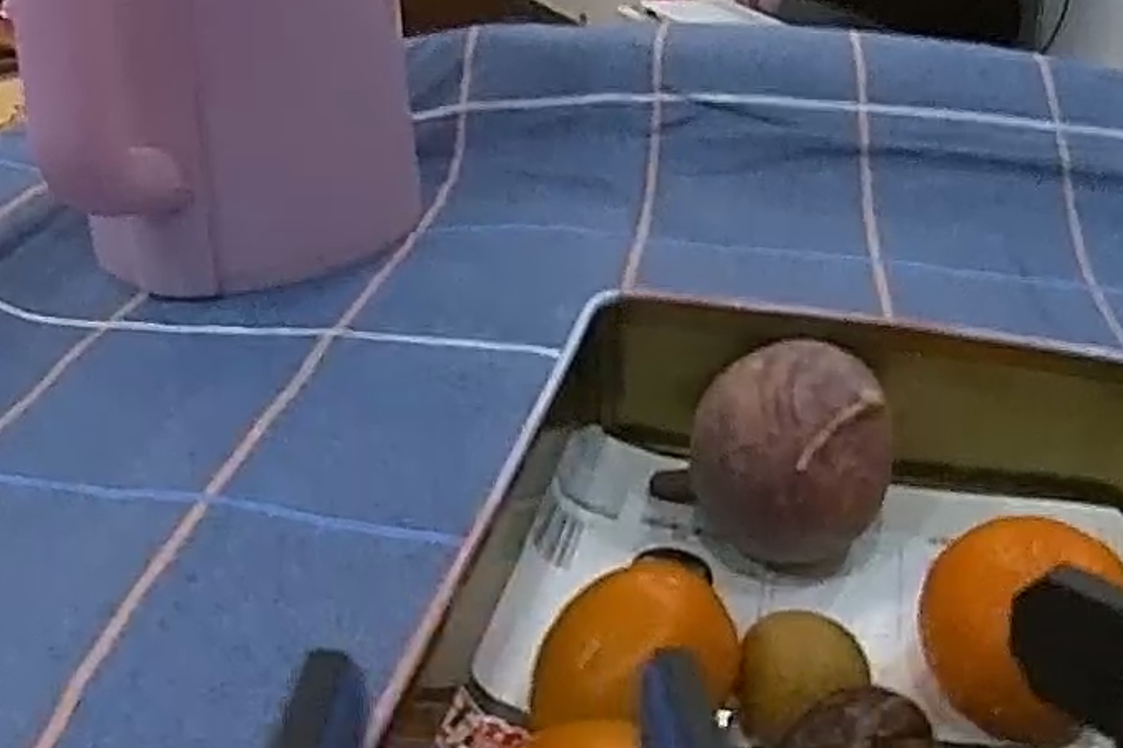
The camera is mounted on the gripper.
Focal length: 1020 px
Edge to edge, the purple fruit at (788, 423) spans 0.043 m.
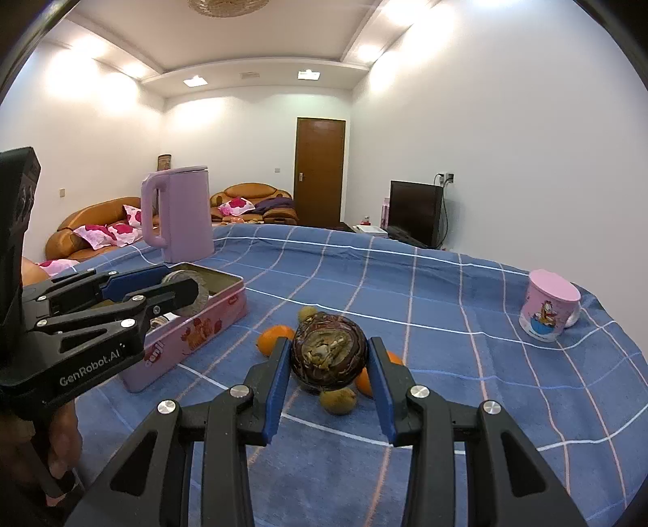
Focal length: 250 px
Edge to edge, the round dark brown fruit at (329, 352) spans 0.034 m.
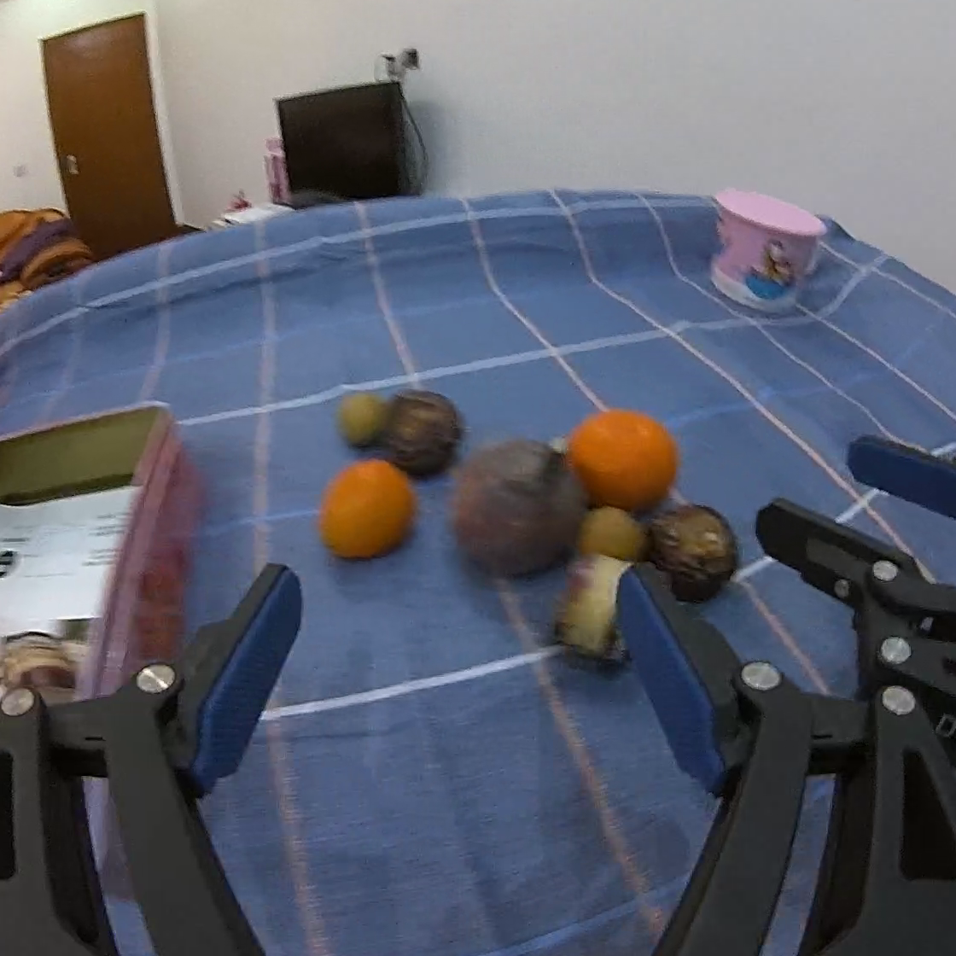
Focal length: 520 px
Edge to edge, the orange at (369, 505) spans 0.036 m.
